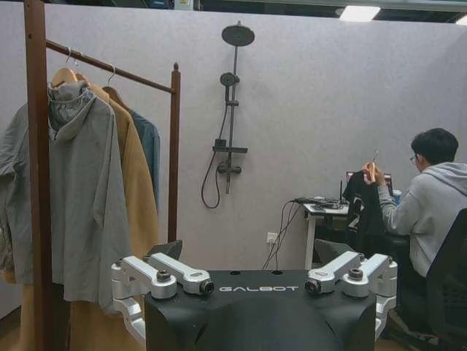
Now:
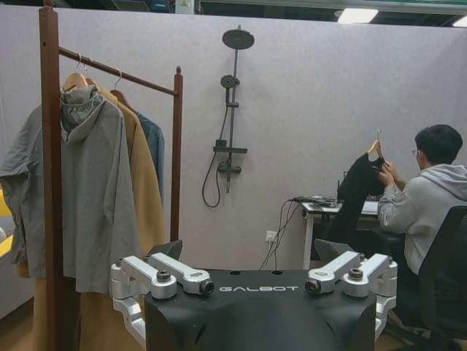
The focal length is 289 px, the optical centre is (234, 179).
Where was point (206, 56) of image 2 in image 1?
[205, 53]
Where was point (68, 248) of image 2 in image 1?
[57, 254]
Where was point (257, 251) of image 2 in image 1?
[257, 253]
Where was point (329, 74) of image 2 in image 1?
[331, 72]
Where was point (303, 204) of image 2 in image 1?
[305, 205]
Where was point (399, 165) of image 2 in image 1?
[403, 165]
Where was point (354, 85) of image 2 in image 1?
[357, 83]
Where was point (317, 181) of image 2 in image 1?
[318, 182]
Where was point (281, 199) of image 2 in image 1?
[282, 200]
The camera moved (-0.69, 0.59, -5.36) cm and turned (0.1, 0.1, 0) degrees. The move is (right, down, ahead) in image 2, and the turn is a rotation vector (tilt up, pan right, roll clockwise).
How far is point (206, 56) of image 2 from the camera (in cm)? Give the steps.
In image 1: (205, 53)
Lens distortion: small
Corrected for the turn = (205, 53) rotated by (-0.1, -0.1, 0) degrees = (205, 54)
Disparity in y = 54 - 56 = -2 px, too small to triangulate
Depth ≈ 222.6 cm
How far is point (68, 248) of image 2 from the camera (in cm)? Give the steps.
In image 1: (57, 254)
Lens distortion: small
Corrected for the turn = (57, 254) rotated by (-0.1, -0.1, 0) degrees = (56, 255)
Disparity in x = 56 - 68 = -12 px
Pixels from centre = 56 - 234 = -178 px
Depth = (focal length · move right - pixels from centre · move ahead) / disparity = (289 · (-0.69) - (-178) · (-5.36)) / (-12) = (-199.41 - 954.08) / (-12) = -1153.49 / (-12) = 96.1 cm
